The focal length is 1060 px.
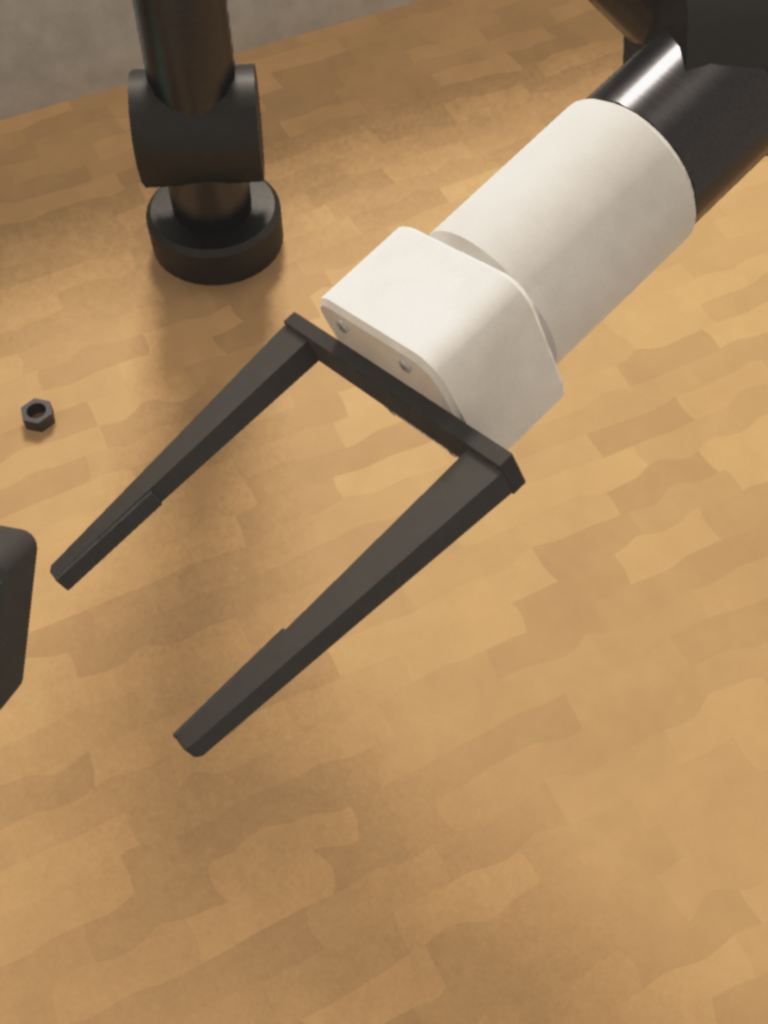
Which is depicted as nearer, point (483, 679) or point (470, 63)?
point (483, 679)

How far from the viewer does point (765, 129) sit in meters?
0.359

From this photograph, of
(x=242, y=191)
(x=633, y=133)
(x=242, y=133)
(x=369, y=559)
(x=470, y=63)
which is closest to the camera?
(x=369, y=559)

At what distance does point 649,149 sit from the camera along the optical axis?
34.0cm

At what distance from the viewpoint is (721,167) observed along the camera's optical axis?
0.355 metres

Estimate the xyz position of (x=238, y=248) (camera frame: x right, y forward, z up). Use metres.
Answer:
(-0.104, 0.756, 0.188)

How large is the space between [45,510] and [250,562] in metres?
0.138

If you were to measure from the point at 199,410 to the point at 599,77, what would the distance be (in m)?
0.482

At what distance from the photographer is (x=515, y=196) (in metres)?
0.339

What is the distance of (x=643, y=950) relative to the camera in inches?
20.91

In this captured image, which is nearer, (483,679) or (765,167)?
(483,679)

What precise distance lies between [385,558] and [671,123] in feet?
0.561

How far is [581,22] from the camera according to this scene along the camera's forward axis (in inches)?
37.94

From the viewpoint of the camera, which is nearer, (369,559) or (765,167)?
(369,559)

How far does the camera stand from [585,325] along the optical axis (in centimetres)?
35.0

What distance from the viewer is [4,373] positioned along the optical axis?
73.5cm

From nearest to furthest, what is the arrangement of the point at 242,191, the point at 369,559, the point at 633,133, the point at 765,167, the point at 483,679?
1. the point at 369,559
2. the point at 633,133
3. the point at 483,679
4. the point at 242,191
5. the point at 765,167

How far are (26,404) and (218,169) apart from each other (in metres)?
0.202

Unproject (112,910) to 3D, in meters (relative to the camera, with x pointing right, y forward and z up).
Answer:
(-0.138, 0.541, -0.203)

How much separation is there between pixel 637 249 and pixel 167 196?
0.521m

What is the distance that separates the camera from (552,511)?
0.674m

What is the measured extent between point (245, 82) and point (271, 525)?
287 millimetres

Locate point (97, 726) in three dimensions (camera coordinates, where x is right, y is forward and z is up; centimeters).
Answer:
(-16.1, 59.5, -12.0)
